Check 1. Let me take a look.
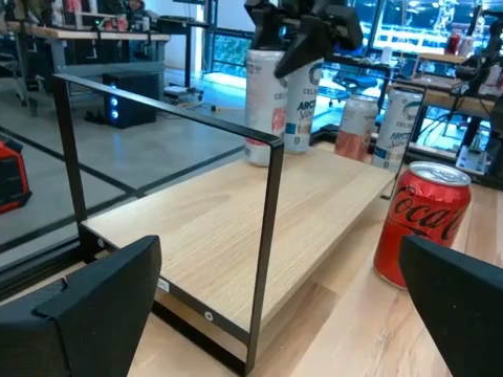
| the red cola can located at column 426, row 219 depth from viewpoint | 0.32 m |
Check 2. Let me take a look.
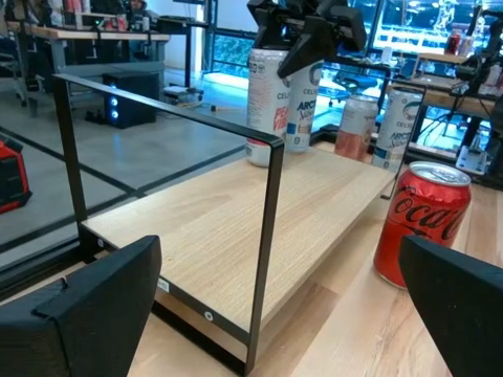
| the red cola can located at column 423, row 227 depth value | 0.32 m |
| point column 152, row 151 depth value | 2.72 m |
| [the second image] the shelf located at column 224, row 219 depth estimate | 0.36 m |
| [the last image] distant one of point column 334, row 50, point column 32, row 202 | Point column 32, row 202 |
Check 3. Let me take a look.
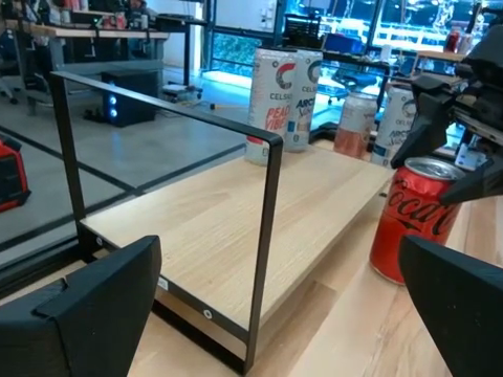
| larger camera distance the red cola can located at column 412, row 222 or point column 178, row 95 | Point column 178, row 95 |
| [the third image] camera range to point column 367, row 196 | 0.45 m |
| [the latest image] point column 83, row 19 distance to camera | 2.51 m |
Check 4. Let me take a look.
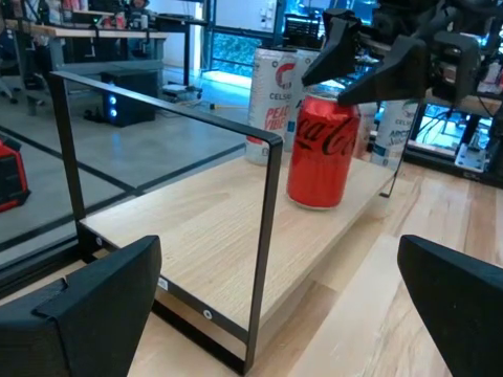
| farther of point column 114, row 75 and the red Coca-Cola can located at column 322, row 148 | Point column 114, row 75 |
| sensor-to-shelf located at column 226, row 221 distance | 0.36 m |
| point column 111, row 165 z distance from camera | 2.38 m |
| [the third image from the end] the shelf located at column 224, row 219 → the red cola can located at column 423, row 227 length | 0.20 m |
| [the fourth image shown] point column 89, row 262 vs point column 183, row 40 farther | Point column 183, row 40 |
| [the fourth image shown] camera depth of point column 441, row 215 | 0.53 m |
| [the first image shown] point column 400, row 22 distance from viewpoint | 2.98 m |
